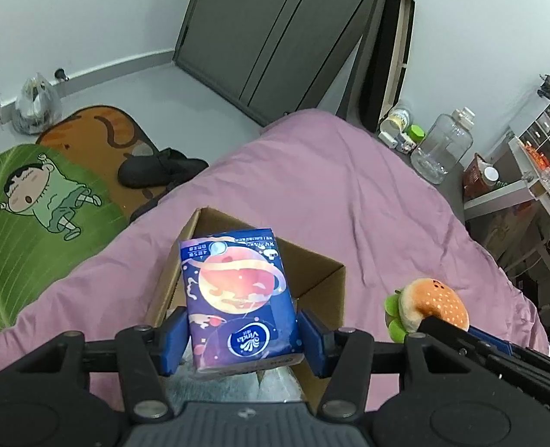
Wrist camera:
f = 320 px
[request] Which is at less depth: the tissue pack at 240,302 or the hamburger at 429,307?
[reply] The tissue pack
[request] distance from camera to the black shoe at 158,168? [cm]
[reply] 92.9 cm
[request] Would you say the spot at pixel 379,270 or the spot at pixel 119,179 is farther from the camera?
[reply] The spot at pixel 119,179
